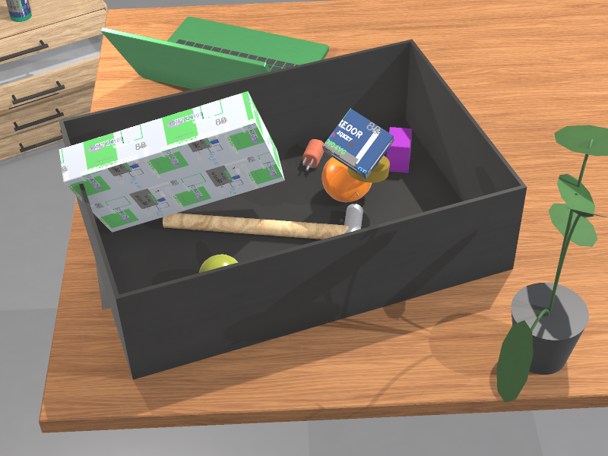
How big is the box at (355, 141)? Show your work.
Actual size ≈ 8.5 cm
Edge pixels: (335, 128), (380, 158)
Size in pixels = sqrt((380 - 335)^2 + (158 - 128)^2) = 54 px
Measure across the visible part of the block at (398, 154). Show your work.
Actual size ≈ 7.3 cm
Edge pixels: (397, 171), (400, 128)
Size in pixels = sqrt((400 - 397)^2 + (171 - 128)^2) = 43 px
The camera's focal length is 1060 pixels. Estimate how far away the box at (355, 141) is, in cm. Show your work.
Depth = focal length * actual size / size in pixels = 1060 * 8.5 / 54 = 166.9 cm
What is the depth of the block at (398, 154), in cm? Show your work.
Depth = focal length * actual size / size in pixels = 1060 * 7.3 / 43 = 180.0 cm
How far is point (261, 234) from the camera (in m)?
1.69
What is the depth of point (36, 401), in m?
2.55
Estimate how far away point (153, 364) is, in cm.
149.1
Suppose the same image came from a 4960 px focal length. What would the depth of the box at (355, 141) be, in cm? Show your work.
Depth = focal length * actual size / size in pixels = 4960 * 8.5 / 54 = 780.7 cm
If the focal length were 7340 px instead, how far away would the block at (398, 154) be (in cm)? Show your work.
Depth = focal length * actual size / size in pixels = 7340 * 7.3 / 43 = 1246.1 cm
